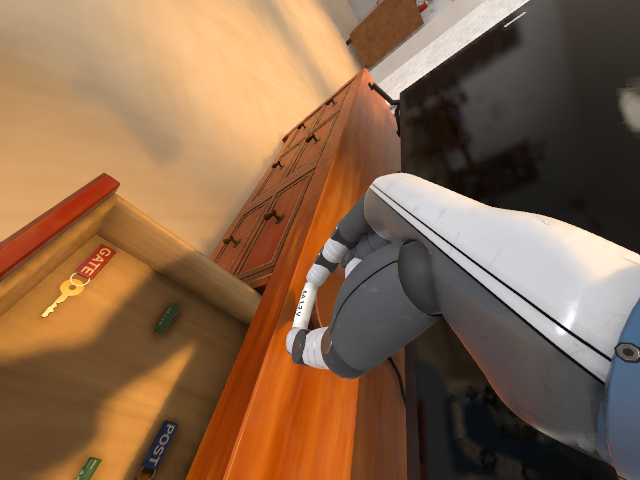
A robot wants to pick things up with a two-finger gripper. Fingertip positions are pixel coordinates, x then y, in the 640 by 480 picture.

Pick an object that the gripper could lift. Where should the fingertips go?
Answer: [[155, 313], [178, 325]]

